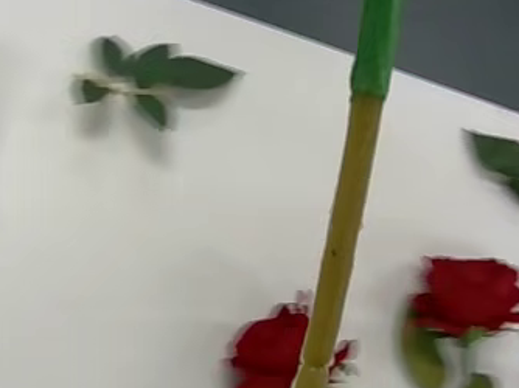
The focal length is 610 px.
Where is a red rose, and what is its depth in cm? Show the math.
Pixel: (457, 298)
Edge pixels: (473, 259), (473, 329)
Size in the image = 329 − 259 = 70 px
Actual size ≈ 5.4 cm
Distance = focal length × actual size ÷ size in the image = 610 × 5.4 ÷ 70 = 47.1 cm
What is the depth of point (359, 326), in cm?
49.3
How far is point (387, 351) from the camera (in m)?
0.492
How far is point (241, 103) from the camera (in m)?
0.542
